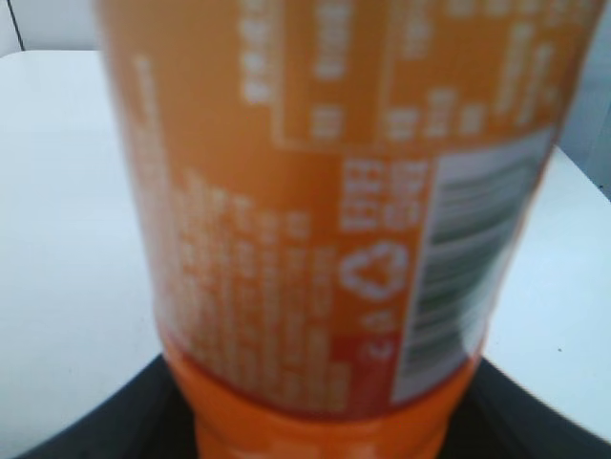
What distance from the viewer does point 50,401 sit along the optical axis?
19.4 cm

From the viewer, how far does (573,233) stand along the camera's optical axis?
0.944 feet

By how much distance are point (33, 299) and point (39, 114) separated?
26.0 centimetres

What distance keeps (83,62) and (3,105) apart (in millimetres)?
135

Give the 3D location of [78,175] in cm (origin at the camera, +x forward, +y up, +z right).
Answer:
(34.5, 2.8, -16.5)

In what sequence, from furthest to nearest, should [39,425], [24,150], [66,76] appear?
[66,76] > [24,150] > [39,425]

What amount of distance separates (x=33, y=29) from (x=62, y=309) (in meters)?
0.497

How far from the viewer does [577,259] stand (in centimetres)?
26.9

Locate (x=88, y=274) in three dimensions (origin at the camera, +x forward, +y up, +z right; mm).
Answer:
(256, -33, -118)

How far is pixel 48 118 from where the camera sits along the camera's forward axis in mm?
428

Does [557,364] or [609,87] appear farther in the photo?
[609,87]

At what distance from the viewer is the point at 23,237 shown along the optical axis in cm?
28.4

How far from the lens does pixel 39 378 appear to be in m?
0.203

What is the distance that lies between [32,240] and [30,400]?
0.383 feet

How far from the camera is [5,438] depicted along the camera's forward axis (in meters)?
0.180

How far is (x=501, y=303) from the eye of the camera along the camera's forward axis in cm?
24.0

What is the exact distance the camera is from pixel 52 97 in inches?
18.57

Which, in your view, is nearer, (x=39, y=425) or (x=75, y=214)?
(x=39, y=425)

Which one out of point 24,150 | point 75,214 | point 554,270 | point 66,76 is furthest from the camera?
point 66,76

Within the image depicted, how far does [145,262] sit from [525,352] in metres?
0.196

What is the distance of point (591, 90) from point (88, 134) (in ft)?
1.953

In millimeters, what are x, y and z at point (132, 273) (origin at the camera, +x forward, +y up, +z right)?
(257, -33, -95)
